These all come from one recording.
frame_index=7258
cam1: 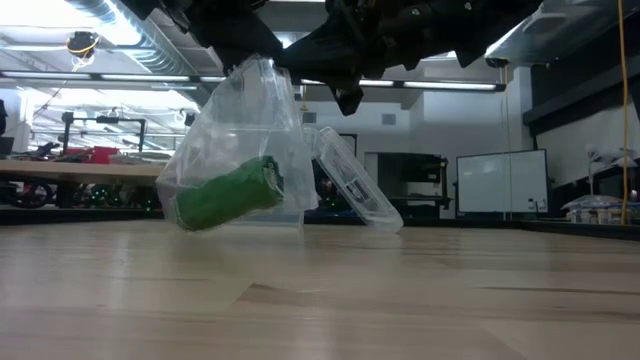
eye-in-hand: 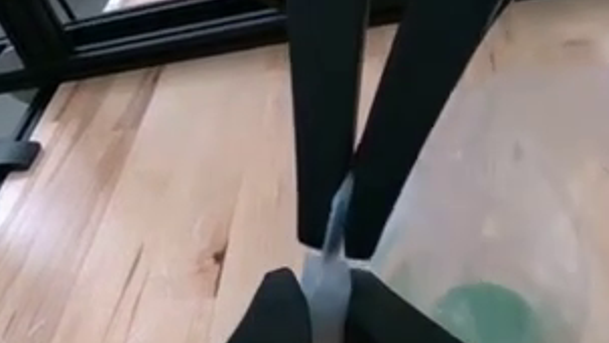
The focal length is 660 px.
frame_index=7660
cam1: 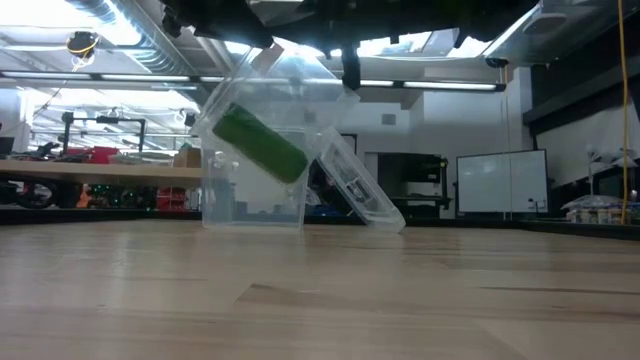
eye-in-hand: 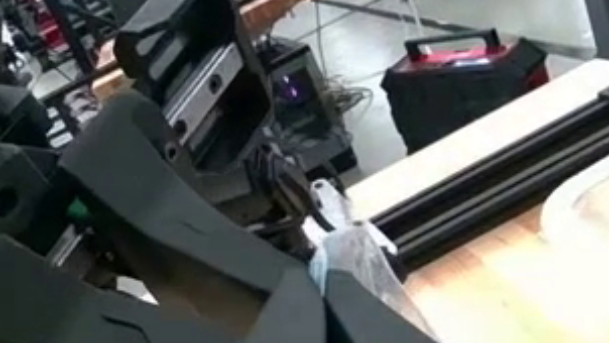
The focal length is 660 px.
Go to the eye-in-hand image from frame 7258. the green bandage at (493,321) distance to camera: 11 in
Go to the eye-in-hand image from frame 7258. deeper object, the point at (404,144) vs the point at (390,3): the point at (390,3)
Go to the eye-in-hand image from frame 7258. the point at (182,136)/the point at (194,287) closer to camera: the point at (194,287)
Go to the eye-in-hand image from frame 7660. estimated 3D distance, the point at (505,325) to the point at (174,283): 13 in
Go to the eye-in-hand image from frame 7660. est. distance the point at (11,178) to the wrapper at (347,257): 3 in
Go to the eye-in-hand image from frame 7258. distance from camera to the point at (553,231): 12 in
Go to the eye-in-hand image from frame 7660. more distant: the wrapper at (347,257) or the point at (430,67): the point at (430,67)
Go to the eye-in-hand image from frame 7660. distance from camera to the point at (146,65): 7 in
